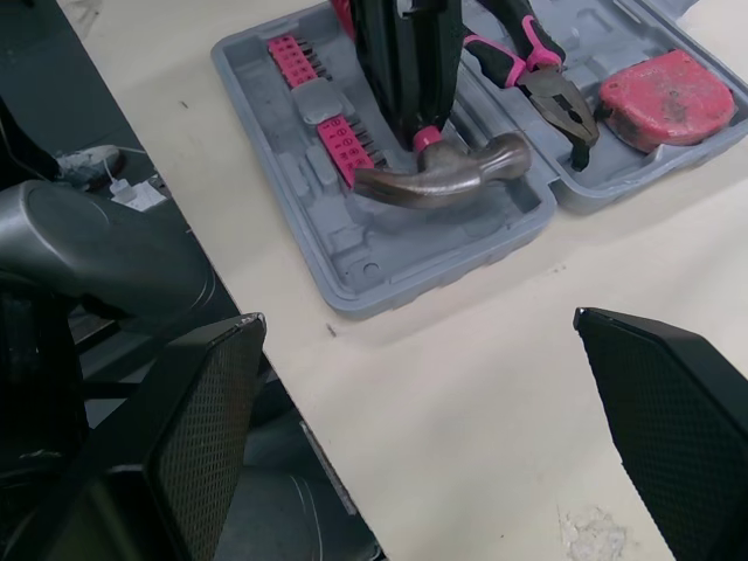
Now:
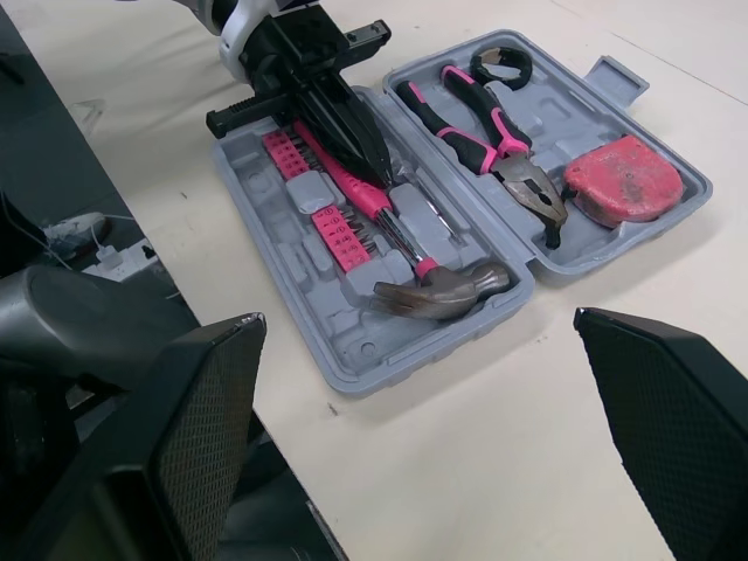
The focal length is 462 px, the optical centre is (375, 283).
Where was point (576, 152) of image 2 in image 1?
[615, 67]
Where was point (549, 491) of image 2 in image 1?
[556, 424]
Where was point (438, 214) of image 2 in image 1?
[456, 129]
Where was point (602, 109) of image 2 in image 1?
[649, 20]
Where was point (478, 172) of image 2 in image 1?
[503, 85]
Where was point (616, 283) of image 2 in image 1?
[647, 213]
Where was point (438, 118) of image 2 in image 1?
[463, 26]
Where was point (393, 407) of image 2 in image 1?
[394, 330]
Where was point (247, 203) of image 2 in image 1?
[248, 112]
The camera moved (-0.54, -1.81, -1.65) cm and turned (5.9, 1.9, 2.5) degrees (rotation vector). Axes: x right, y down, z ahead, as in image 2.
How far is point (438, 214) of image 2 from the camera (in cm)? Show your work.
In image 1: (456, 129)
Lens distortion: small
With the camera's turn undone = (456, 129) rotated by (-5.9, -1.9, -2.5) degrees = (433, 178)
Parallax in y = 178 − 214 = -36 px
Pixels from centre = 178 − 283 = -105 px
Depth = (focal length × move down − pixels from centre × move ahead) / parallax = (462 × (-1.81) − (-105) × (-1.65)) / (-36) = (-836.22 − 173.25) / (-36) = -1009.47 / (-36) = 28.0 cm
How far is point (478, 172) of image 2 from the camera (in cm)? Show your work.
In image 1: (503, 85)
Lens distortion: small
With the camera's turn undone = (503, 85) rotated by (-5.9, -1.9, -2.5) degrees = (475, 136)
Parallax in y = 136 − 172 = -36 px
Pixels from centre = 136 − 283 = -147 px
Depth = (focal length × move down − pixels from centre × move ahead) / parallax = (462 × (-1.81) − (-147) × (-1.65)) / (-36) = (-836.22 − 242.55) / (-36) = -1078.77 / (-36) = 30.0 cm
